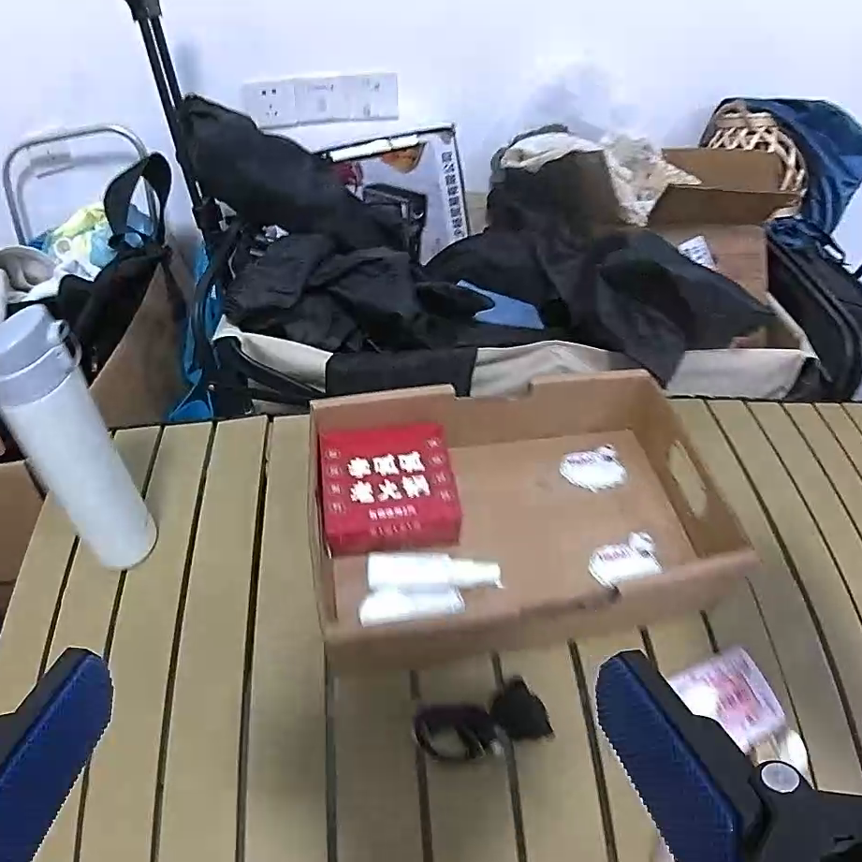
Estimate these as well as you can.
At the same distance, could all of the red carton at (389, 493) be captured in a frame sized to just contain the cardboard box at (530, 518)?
yes

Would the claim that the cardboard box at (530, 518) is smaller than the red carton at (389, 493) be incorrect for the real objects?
yes

